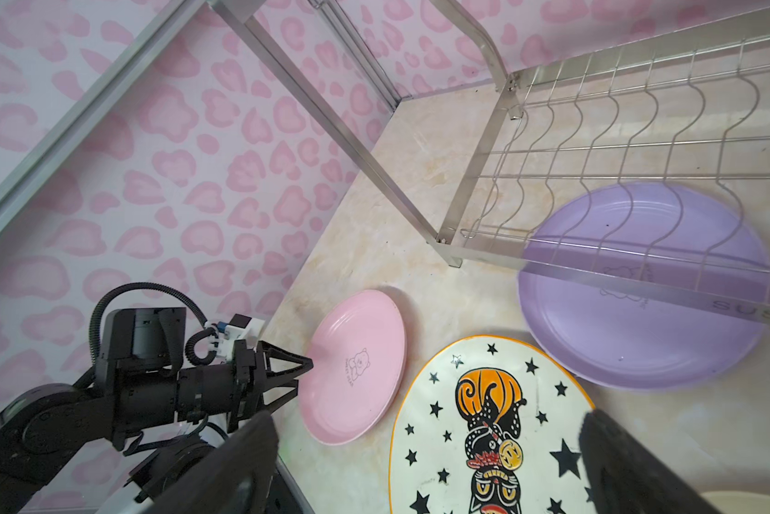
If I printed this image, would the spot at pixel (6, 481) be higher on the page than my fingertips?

No.

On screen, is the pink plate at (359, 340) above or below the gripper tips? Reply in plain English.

The pink plate at (359, 340) appears above the gripper tips in the image.

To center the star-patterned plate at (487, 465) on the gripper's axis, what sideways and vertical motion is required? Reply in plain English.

62 mm right and 215 mm down to line up with the star-patterned plate at (487, 465).

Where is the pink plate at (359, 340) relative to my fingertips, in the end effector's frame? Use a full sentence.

It's 98 mm left, 241 mm down and 309 mm forward in the gripper's frame.

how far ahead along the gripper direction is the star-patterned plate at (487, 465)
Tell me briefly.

That'd be 116 mm.

